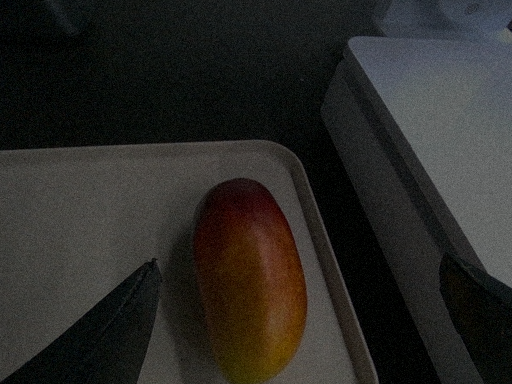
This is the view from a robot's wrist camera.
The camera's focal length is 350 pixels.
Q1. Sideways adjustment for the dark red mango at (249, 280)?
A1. 1.8 centimeters left

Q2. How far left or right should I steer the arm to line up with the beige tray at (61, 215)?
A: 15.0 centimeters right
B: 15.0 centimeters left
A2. B

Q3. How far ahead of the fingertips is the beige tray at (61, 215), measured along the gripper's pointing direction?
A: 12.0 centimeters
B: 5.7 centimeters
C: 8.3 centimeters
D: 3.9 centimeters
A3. A

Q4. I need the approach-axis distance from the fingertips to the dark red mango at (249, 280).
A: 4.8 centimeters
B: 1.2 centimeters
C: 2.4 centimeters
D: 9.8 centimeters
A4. A

